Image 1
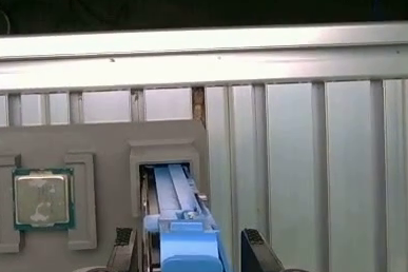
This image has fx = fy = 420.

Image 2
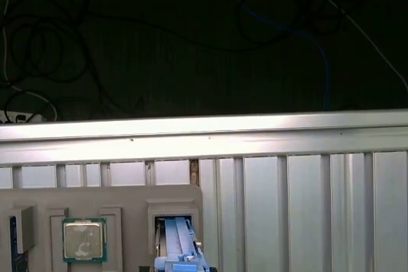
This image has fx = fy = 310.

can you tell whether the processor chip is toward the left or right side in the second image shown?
Left
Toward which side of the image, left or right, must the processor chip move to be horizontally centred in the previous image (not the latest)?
Right
